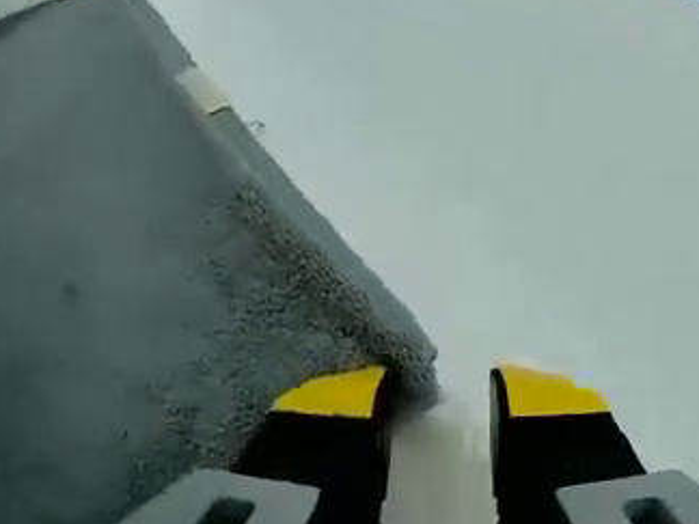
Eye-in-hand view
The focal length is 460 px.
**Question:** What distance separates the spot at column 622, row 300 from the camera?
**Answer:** roughly 15.6cm

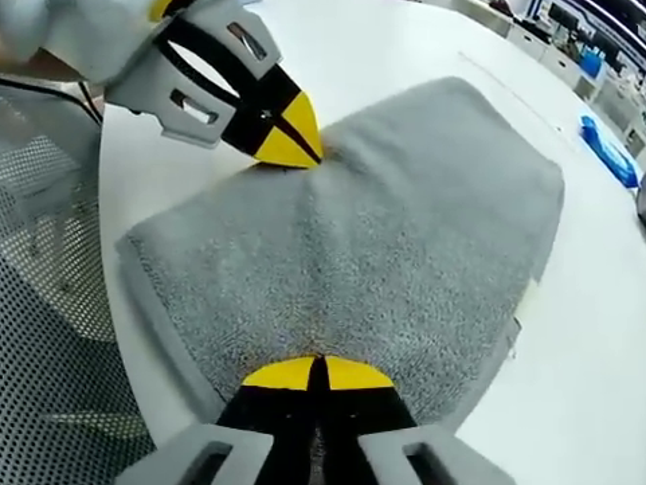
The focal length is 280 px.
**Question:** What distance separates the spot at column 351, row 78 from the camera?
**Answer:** roughly 26.0cm

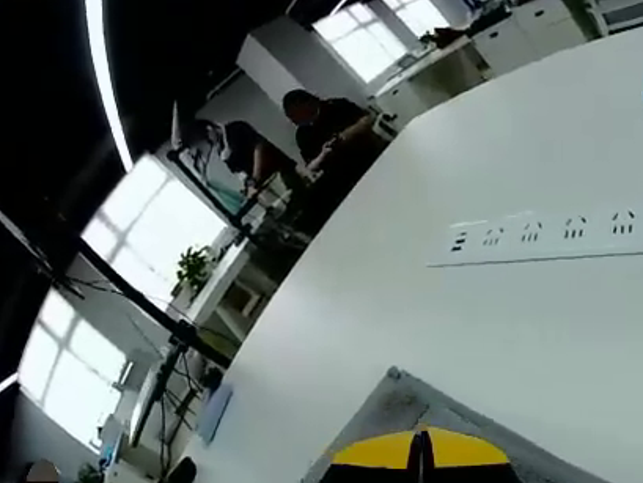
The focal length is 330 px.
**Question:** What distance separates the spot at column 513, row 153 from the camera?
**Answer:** roughly 36.0cm

